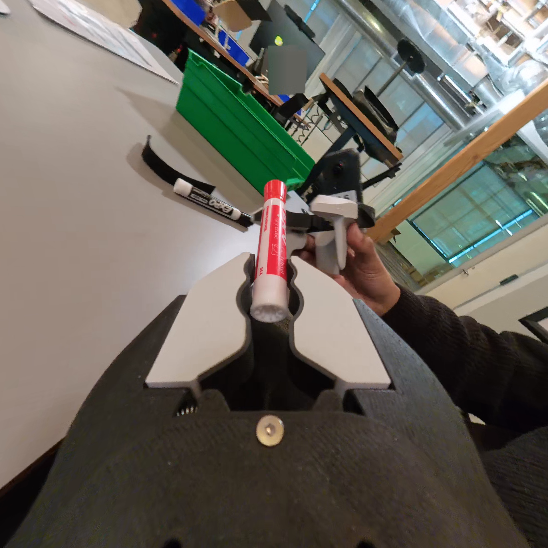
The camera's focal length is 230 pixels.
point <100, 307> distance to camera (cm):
15.8
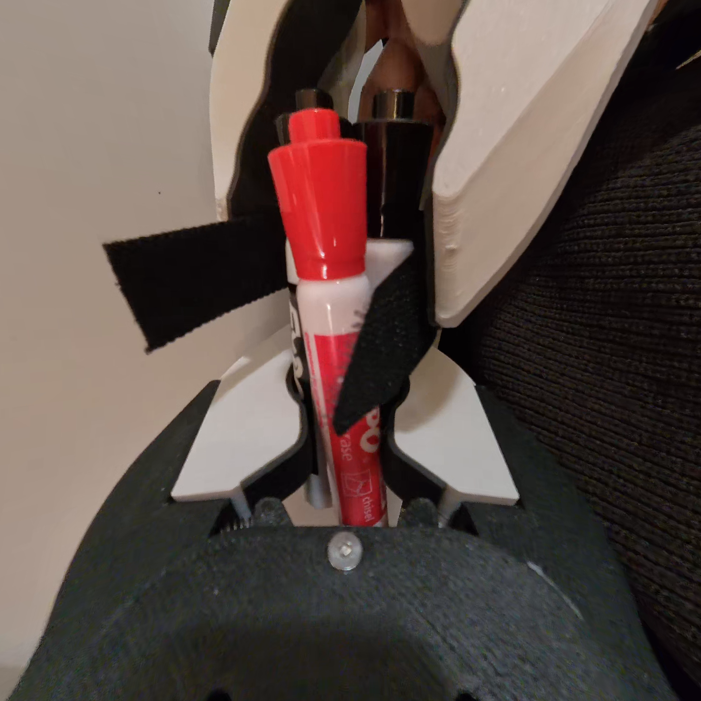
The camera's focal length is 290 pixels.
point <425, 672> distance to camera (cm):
3.8
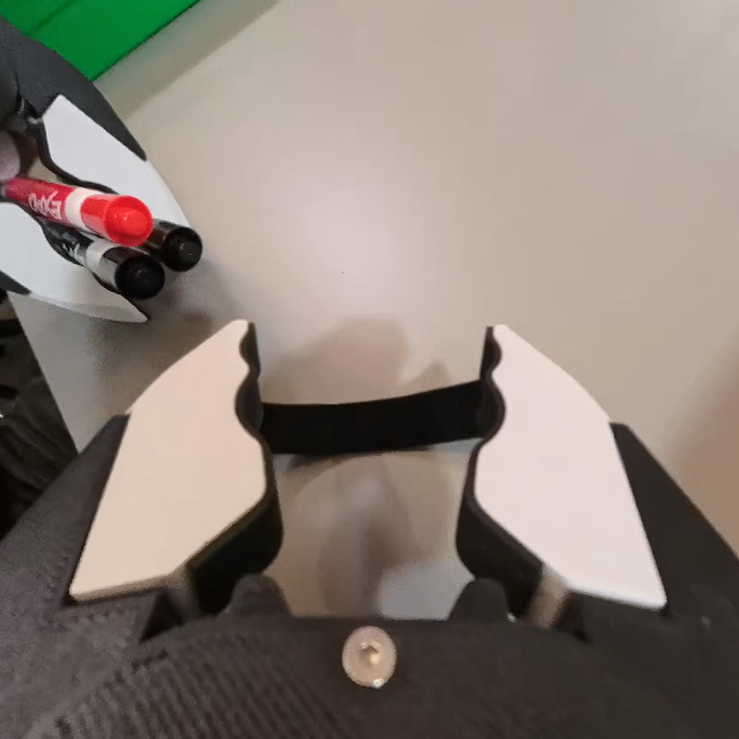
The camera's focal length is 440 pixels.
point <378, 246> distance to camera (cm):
22.5
